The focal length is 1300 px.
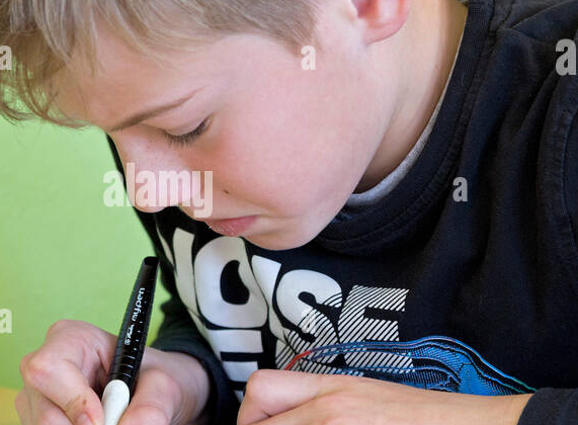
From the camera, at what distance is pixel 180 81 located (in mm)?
750

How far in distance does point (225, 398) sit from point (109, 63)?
36cm

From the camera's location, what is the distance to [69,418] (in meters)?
0.83

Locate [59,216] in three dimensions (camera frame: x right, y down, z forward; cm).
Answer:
(-25, 0, 141)

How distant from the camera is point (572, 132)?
82 cm

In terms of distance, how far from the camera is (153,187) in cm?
79

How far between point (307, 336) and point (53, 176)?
528 mm

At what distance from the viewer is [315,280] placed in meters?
0.96

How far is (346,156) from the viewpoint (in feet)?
2.78

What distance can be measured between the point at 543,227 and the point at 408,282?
4.5 inches

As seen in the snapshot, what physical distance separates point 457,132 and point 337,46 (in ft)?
0.40

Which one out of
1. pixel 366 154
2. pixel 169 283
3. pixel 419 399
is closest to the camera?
pixel 419 399

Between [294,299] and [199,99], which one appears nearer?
[199,99]

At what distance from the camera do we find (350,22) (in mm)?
823

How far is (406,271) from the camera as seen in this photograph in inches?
36.0

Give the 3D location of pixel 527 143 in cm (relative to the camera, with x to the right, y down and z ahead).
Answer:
(15, -4, 85)

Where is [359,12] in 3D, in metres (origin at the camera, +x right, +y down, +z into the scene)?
(0.04, -0.12, 0.83)

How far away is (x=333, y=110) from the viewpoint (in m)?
0.82

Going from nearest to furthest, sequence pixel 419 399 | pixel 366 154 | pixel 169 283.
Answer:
pixel 419 399, pixel 366 154, pixel 169 283

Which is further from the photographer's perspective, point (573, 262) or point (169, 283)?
point (169, 283)

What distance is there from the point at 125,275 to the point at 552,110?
75 cm

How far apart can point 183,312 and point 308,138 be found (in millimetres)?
381
